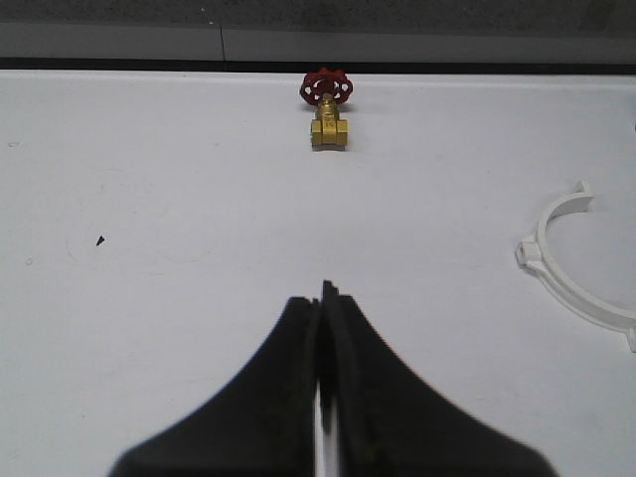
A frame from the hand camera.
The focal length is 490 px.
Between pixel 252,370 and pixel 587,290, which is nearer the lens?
Pixel 252,370 is in front.
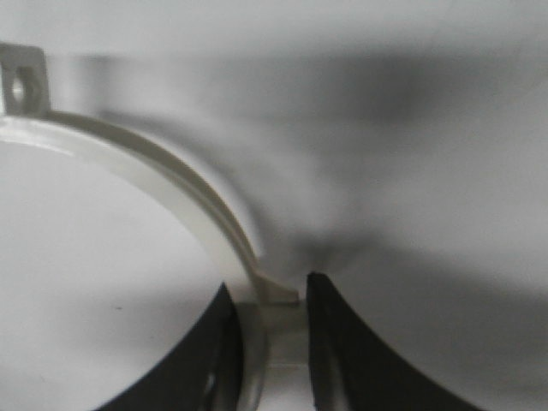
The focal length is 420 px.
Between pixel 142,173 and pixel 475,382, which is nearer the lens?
Pixel 142,173 is in front.
